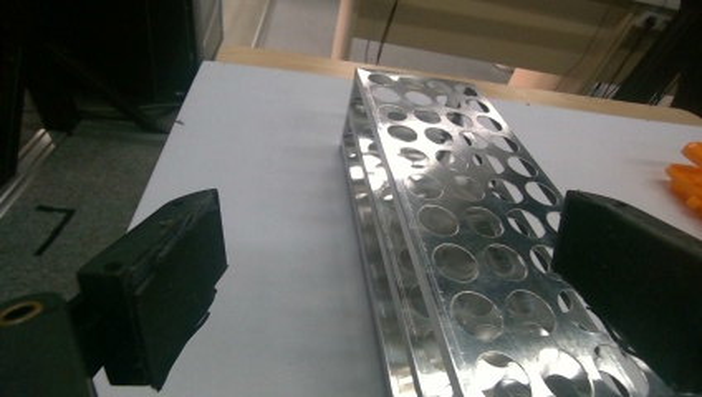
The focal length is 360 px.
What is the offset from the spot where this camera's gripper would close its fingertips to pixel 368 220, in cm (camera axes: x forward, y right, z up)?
(12.1, 0.2, -0.7)

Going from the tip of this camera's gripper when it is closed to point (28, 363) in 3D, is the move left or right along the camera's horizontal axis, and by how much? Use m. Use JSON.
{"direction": "left", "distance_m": 0.051}

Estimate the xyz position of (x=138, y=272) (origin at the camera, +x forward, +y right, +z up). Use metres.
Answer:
(0.060, -0.036, -0.012)

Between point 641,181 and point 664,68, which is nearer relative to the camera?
point 641,181

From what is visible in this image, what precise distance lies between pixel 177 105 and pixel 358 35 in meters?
0.770

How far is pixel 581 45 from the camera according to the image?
4.926 ft

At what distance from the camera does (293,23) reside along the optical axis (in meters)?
2.400

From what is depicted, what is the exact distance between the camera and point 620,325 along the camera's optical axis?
80 mm

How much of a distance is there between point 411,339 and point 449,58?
98.24 inches

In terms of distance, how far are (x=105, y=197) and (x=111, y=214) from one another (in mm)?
75

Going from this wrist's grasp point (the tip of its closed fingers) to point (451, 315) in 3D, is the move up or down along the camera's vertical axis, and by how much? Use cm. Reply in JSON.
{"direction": "down", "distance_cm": 3.4}

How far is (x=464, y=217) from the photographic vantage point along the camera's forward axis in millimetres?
169

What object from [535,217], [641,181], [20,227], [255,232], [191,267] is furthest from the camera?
[20,227]

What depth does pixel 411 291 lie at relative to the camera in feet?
0.559

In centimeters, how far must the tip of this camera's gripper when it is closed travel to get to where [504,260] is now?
7.2

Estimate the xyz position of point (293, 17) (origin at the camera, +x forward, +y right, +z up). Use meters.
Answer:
(2.491, -0.396, 1.264)

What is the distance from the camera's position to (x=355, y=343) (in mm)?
192

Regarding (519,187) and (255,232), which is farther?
(255,232)

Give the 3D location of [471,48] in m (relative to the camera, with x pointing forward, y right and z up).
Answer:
(1.504, 0.505, 0.631)

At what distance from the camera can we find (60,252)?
0.903 meters

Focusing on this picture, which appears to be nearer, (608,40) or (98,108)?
(98,108)

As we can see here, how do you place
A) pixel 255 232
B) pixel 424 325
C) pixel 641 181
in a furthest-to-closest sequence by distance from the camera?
pixel 641 181 → pixel 255 232 → pixel 424 325

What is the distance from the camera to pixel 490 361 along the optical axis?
0.119 meters

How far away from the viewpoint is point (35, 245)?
0.903 meters

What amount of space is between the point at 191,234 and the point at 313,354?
131mm

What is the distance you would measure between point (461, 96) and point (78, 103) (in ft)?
4.830

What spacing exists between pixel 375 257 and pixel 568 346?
0.357 feet
